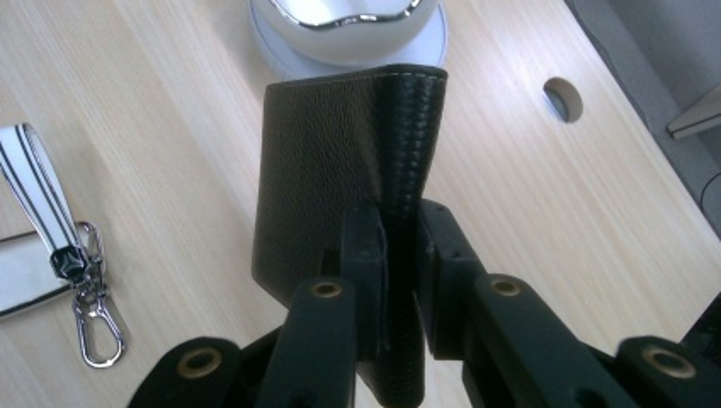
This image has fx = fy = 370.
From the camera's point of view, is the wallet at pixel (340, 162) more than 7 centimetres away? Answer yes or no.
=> yes
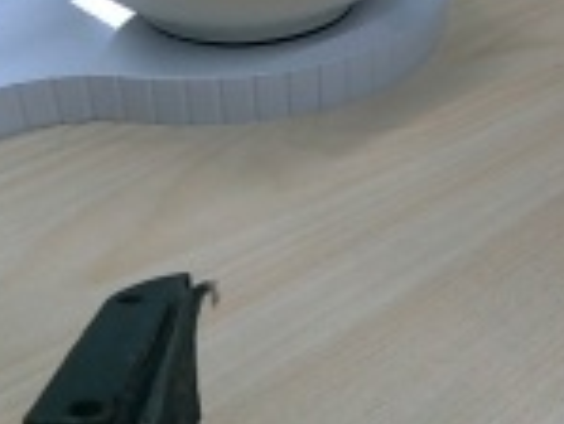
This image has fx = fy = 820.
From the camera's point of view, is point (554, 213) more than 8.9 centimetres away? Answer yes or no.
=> yes
